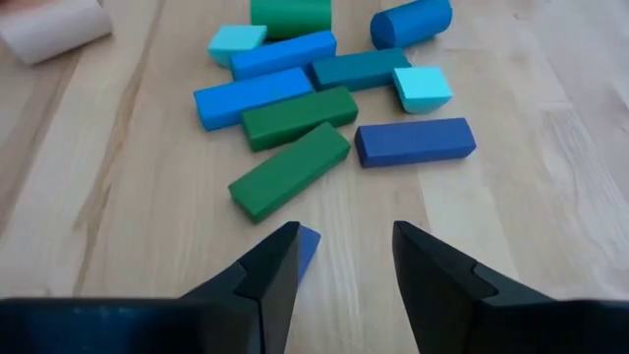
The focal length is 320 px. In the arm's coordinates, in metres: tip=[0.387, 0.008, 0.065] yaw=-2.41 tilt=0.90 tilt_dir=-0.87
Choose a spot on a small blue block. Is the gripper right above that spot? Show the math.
Small blue block: at (307, 247)
Going straight down, the gripper lands at: (331, 283)
Error right in the image ≈ -0.014 m
Error up in the image ≈ 0.016 m
Image right, in the arm's axes = (cos(yaw), sin(yaw)) = (cos(-2.41), sin(-2.41)) = (-0.744, -0.668)
Image up, in the arm's axes = (-sin(yaw), cos(yaw)) = (0.668, -0.744)
Move = error right × image right + error up × image up = -0.014 × (-0.744, -0.668) + 0.016 × (0.668, -0.744) = (0.021, -0.003) m
Goal = tip + move = (0.387, 0.008) + (0.021, -0.003) = (0.408, 0.005) m
Length of the move = √(0.021² + (-0.003)²) = 0.021 m
Lined up (within 0.02 m)? 0.021 ≥ 0.02, so no
